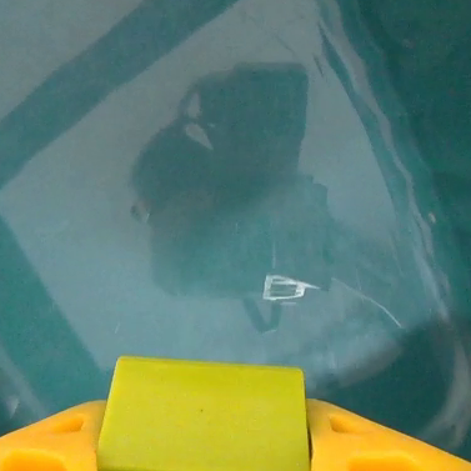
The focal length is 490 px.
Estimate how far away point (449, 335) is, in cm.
14.0
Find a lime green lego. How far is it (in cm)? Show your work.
Position in the image: (204, 429)
Opposite edges: (98, 452), (309, 452)
Size in pixels = 309 - 98 = 211 px
Actual size: about 3.0 cm
Depth = focal length * actual size / size in pixels = 490 * 3.0 / 211 = 7.0 cm
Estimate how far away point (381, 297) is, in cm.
13.9
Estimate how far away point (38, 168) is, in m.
0.137
